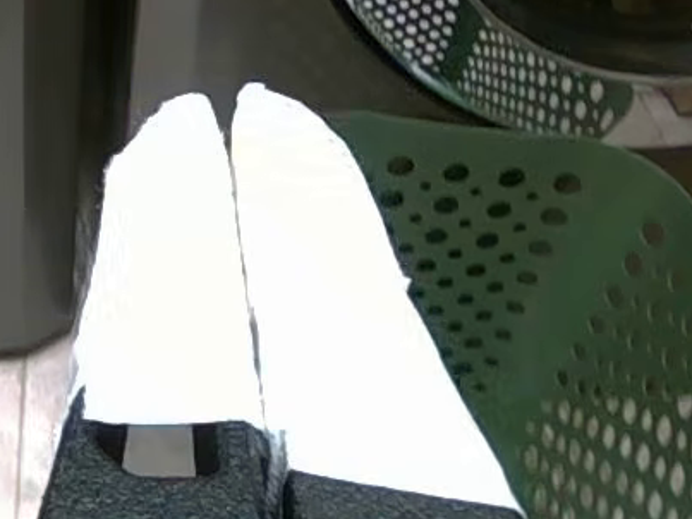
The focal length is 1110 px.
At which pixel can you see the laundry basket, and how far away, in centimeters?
(577, 358), 89.5 centimeters

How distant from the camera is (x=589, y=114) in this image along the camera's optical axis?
2.602ft

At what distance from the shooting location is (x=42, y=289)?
90.8 centimetres

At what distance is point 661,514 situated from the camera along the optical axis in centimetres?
76.4

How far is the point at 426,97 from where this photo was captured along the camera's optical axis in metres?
0.758

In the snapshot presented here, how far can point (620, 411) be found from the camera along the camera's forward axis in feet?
2.749

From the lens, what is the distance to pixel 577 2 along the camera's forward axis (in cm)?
75.1

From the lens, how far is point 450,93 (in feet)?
2.473

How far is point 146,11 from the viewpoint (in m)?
0.707

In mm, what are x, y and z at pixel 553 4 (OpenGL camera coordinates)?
(130, 167, -747)
